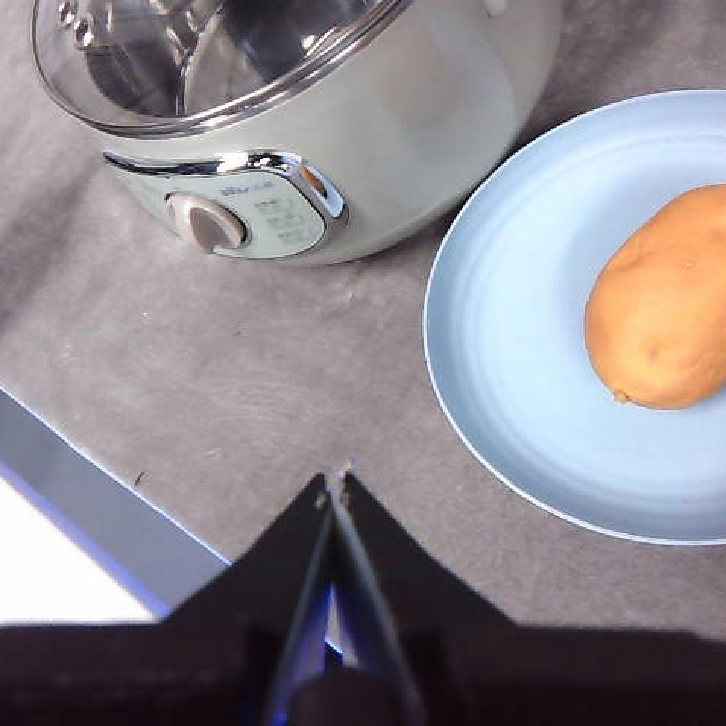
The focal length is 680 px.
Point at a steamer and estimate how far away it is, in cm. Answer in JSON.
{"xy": [337, 134], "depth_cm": 27.9}
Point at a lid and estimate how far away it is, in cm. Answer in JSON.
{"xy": [202, 59], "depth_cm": 41.3}
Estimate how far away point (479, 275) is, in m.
0.34
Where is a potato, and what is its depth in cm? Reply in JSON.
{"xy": [694, 293], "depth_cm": 24.4}
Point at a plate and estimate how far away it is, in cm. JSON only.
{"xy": [520, 392], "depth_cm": 31.4}
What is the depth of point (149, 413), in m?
0.41
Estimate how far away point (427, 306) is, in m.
0.33
